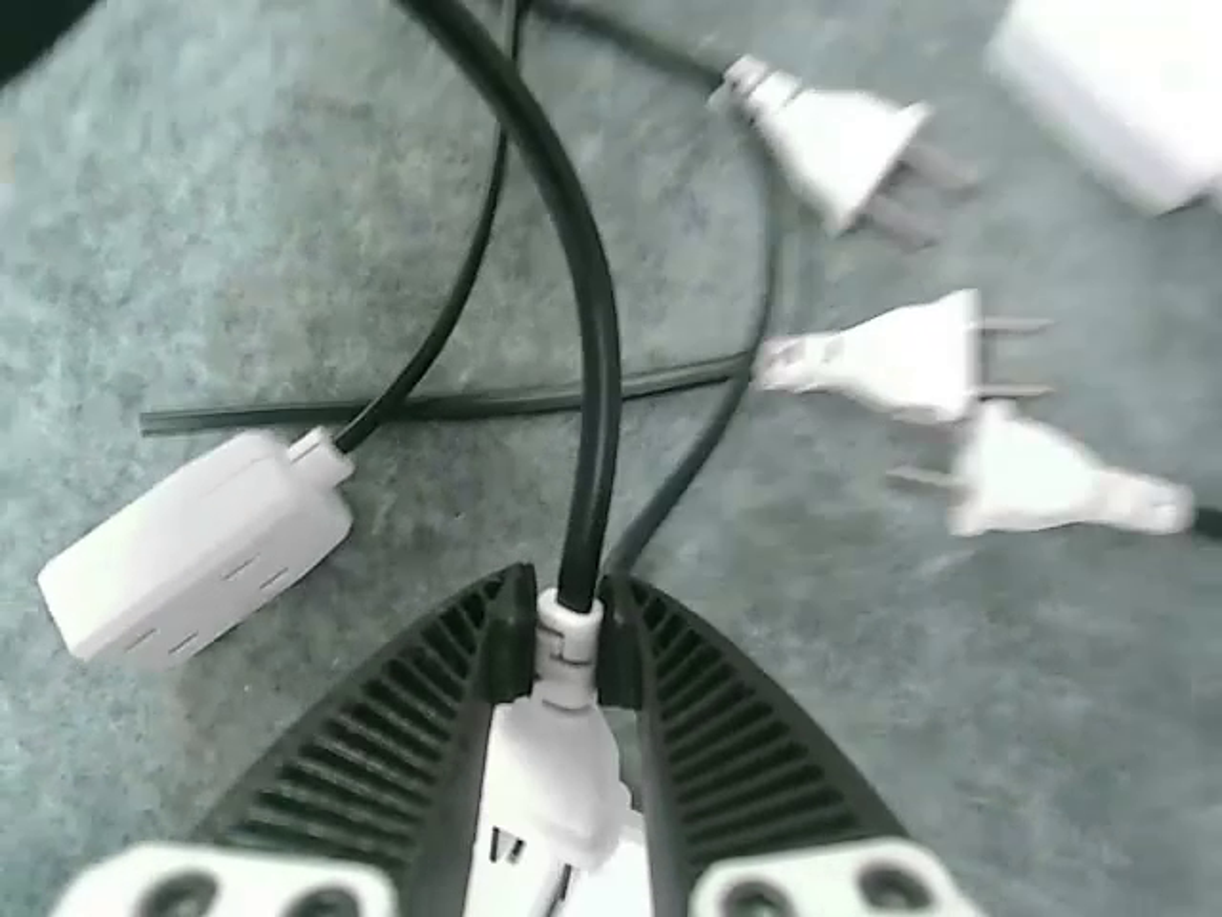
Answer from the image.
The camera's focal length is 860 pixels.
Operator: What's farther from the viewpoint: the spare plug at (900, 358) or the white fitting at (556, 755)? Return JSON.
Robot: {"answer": "spare plug"}
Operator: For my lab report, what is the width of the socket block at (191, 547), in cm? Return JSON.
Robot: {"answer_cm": 3.2}
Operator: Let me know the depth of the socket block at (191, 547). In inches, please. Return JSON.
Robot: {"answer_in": 6.1}
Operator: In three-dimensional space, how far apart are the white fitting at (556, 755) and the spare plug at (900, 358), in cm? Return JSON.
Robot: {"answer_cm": 9.4}
